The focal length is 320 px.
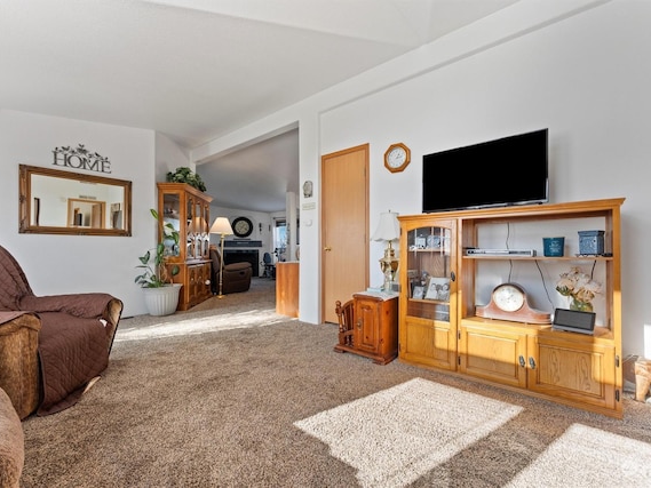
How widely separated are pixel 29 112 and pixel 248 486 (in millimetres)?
4943

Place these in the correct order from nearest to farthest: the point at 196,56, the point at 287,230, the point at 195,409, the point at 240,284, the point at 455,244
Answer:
the point at 195,409
the point at 455,244
the point at 196,56
the point at 240,284
the point at 287,230

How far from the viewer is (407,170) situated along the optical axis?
118 inches

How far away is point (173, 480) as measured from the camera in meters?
1.26

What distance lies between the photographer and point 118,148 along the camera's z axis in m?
4.54

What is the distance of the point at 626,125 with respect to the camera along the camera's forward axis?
1.93 meters

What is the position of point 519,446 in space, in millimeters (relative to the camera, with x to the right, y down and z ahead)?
(894, 929, 1409)

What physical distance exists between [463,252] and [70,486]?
93.8 inches

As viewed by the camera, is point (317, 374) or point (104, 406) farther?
point (317, 374)

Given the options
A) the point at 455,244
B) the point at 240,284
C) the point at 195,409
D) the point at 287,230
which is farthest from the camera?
the point at 287,230

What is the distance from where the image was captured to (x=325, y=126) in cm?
376

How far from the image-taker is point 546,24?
7.23ft

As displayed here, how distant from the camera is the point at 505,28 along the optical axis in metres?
2.34

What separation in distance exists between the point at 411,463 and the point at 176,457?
1009 mm

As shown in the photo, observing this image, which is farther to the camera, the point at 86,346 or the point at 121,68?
the point at 121,68

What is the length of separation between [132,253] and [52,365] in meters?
3.08

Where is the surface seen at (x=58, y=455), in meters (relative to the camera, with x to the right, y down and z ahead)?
(-1.16, 0.93, 1.44)

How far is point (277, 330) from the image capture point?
3.49 metres

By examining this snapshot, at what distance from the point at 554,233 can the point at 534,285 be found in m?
0.39

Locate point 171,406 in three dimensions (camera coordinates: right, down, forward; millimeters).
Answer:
(-886, 937, 1868)

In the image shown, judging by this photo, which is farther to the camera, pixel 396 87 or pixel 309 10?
pixel 396 87

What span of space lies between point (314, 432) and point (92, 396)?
4.78 feet

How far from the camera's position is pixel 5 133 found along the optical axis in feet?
12.6
